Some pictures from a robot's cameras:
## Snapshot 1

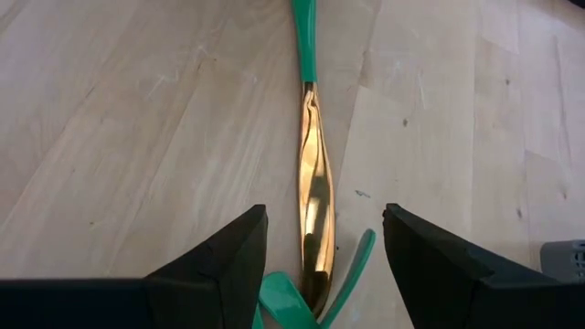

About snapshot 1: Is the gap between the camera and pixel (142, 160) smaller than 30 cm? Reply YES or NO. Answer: YES.
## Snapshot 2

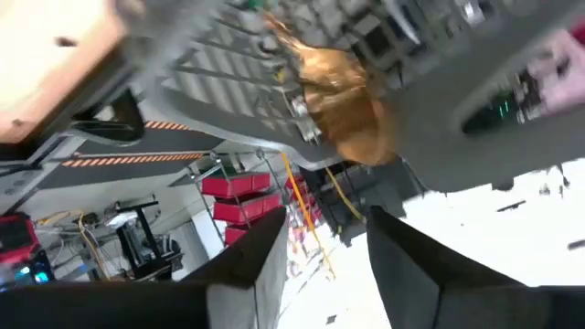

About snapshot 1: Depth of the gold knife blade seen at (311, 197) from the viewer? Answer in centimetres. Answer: It's 16 cm away.
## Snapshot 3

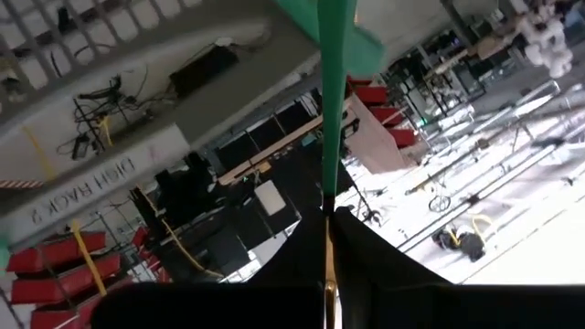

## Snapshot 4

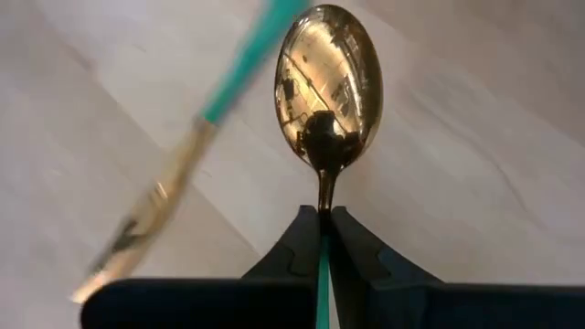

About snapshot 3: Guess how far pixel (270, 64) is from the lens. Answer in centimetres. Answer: Somewhere near 14 cm.
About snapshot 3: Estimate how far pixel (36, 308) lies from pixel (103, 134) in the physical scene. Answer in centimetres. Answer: Around 172 cm.
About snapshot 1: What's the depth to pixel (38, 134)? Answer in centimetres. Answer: Roughly 14 cm from the viewpoint.
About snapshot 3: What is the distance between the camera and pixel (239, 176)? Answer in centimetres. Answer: I'd estimate 233 cm.
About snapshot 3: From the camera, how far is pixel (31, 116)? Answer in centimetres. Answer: Pixel (31, 116) sits about 13 cm away.
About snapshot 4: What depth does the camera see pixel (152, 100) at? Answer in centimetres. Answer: Depth: 19 cm.
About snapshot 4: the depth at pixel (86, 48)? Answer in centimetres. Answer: Depth: 21 cm.
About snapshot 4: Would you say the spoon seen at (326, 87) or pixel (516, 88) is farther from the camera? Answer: I'd go with pixel (516, 88).
